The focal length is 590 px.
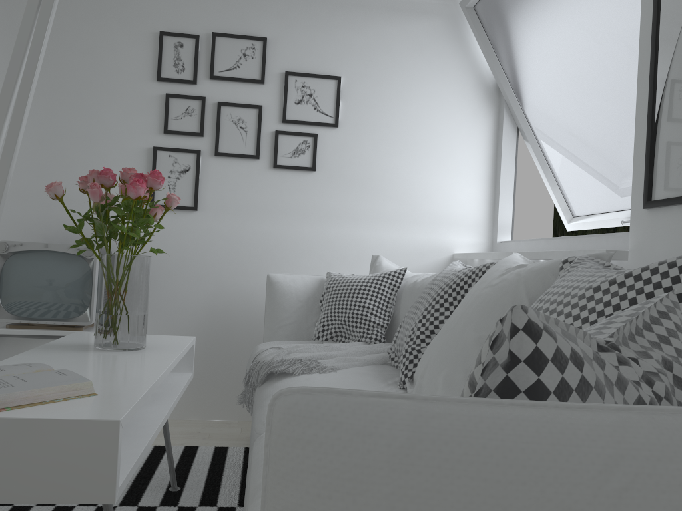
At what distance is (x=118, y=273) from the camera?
1.88 metres

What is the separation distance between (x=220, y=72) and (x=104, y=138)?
66cm

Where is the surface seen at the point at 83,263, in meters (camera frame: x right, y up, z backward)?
(-1.12, -0.03, -2.57)

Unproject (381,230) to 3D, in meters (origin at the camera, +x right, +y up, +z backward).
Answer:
(0.22, 0.13, -3.11)

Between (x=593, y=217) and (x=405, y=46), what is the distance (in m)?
1.31

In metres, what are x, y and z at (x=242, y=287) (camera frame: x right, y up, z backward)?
(-0.50, -0.16, -3.01)

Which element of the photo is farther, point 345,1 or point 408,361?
point 345,1

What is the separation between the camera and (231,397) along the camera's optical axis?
9.87 ft

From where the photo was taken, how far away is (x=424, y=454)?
30cm

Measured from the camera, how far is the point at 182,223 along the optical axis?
298 centimetres

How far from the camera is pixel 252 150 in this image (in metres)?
3.02

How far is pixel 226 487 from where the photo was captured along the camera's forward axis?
213 cm

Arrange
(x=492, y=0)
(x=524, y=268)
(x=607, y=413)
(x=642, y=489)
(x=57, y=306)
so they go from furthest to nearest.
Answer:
(x=492, y=0) → (x=57, y=306) → (x=524, y=268) → (x=607, y=413) → (x=642, y=489)

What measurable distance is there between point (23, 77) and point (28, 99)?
2cm

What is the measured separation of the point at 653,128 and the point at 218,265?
2055 mm

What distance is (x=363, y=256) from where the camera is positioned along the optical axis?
309cm

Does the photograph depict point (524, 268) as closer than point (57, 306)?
Yes

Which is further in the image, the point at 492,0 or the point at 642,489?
the point at 492,0

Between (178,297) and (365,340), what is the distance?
1.07 metres

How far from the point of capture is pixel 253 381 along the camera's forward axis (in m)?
2.17

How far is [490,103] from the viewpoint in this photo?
318cm

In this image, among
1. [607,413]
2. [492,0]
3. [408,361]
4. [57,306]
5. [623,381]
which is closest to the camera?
[607,413]

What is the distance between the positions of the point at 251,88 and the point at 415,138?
0.89 metres
